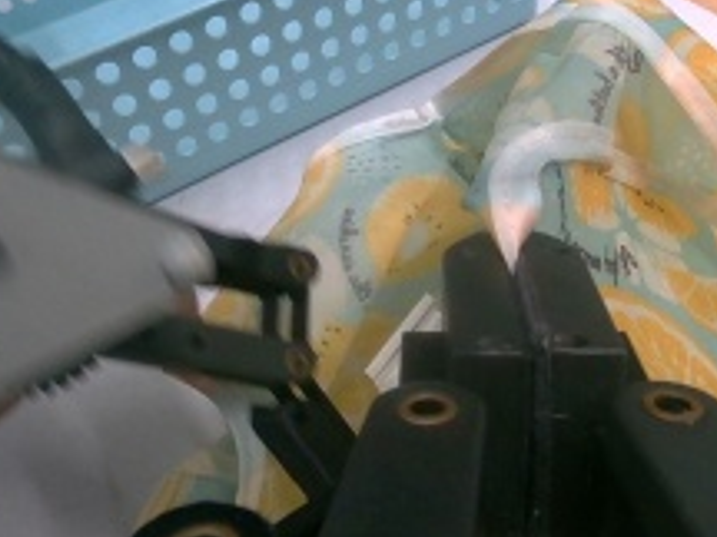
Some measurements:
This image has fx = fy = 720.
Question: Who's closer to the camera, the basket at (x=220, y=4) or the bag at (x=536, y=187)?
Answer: the bag

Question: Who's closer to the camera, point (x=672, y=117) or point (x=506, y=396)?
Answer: point (x=506, y=396)

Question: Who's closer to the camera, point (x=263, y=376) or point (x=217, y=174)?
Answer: point (x=263, y=376)

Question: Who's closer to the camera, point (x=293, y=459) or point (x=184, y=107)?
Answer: point (x=293, y=459)

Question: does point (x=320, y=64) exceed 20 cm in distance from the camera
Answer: yes

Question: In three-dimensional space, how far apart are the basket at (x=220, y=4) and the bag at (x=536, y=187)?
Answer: ~19.7 cm

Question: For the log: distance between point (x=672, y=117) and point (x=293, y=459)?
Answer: ~11.3 cm

